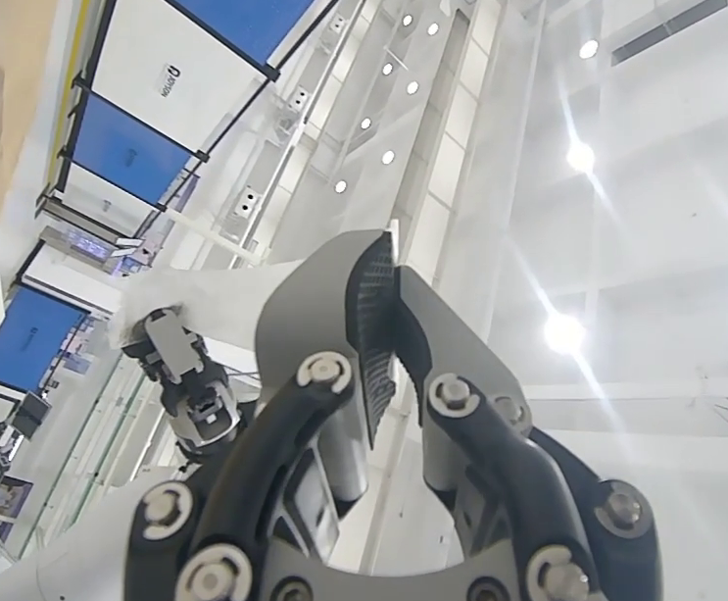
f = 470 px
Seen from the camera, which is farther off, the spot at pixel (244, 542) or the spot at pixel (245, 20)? I think the spot at pixel (245, 20).
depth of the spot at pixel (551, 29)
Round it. I'd estimate 6.3 metres.
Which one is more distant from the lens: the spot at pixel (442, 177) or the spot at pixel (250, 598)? The farther one is the spot at pixel (442, 177).
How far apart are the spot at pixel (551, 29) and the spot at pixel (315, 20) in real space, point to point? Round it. Estimated: 5.2 metres.
